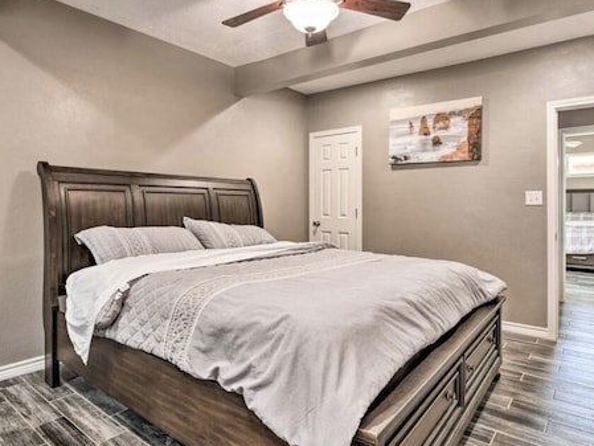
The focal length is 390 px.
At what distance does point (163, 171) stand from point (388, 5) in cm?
237

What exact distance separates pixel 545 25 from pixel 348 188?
8.18 feet

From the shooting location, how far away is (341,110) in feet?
16.0

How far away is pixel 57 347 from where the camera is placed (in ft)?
8.24

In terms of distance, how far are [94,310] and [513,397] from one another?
256 centimetres

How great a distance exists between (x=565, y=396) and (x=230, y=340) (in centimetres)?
229

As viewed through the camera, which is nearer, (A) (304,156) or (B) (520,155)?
(B) (520,155)

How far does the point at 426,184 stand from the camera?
14.0 feet

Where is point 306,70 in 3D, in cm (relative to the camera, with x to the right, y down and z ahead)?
(8, -142, 353)

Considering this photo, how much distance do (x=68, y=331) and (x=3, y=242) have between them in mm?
823

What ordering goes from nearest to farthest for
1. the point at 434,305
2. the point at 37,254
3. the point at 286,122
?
the point at 434,305, the point at 37,254, the point at 286,122

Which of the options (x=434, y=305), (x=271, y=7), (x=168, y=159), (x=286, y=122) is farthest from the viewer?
(x=286, y=122)

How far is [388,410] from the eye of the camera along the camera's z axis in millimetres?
1273

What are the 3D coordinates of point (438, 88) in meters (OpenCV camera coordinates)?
(1.52, -1.46, 4.14)

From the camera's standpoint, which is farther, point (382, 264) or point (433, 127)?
point (433, 127)

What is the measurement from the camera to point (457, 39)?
2758 mm

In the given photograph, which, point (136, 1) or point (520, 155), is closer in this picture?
point (136, 1)

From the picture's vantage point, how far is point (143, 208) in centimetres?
317

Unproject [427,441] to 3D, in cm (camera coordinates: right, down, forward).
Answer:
(52, 86, 157)

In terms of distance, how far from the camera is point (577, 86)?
11.3 ft

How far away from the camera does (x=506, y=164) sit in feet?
12.5

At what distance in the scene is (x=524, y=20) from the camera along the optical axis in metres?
2.48

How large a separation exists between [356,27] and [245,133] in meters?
1.77
